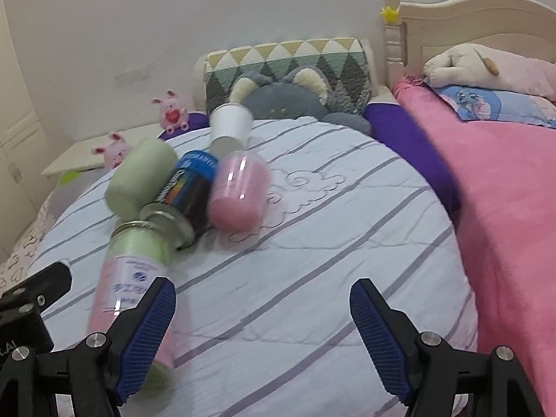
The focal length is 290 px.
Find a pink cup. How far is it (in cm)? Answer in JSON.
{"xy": [236, 208], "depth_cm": 27.4}
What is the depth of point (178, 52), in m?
1.188
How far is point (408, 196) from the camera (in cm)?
29.4
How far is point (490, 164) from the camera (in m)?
0.545
